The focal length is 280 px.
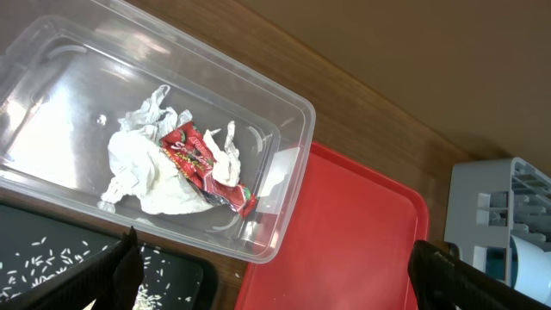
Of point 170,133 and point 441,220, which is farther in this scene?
point 441,220

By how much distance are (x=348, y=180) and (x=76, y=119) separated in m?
0.38

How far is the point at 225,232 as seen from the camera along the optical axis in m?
0.35

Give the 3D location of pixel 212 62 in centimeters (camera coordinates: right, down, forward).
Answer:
(-6.9, -10.1, 30.1)

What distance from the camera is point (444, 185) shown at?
0.54m

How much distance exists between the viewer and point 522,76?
379 mm

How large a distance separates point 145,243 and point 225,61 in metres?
0.22

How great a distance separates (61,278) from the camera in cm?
6.6

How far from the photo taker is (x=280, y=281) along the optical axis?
373 millimetres

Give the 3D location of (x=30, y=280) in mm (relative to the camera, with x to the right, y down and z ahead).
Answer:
(-241, 122, 271)

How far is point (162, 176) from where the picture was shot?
314 mm

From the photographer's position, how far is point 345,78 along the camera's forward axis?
1.603 ft

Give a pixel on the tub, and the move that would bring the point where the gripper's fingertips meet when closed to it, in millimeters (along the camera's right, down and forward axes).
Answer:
(293, 129), offset (22, -67, 253)

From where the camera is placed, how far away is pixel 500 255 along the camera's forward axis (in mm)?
431

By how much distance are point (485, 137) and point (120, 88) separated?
61.1cm

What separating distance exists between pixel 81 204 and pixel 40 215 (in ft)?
0.24

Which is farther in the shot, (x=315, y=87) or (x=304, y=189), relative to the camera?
(x=315, y=87)
